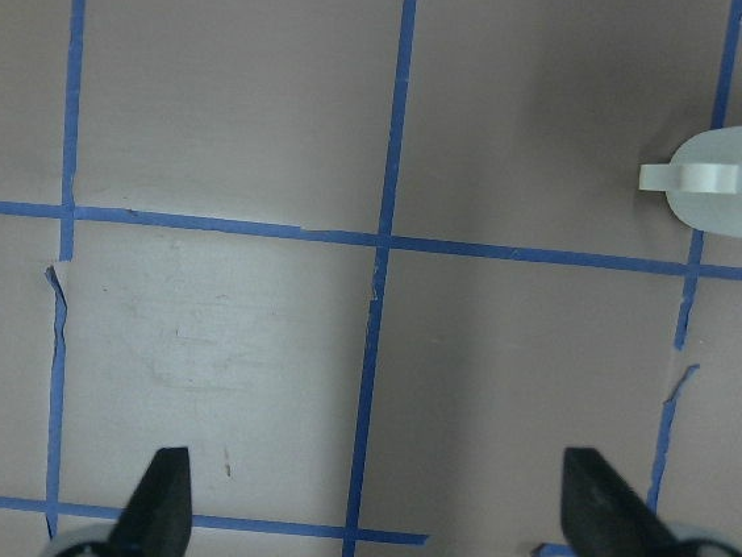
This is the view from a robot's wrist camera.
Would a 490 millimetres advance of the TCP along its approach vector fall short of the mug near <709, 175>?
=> No.
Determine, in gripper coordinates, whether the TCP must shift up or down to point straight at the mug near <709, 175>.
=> Up.
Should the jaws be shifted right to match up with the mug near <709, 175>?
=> Yes.
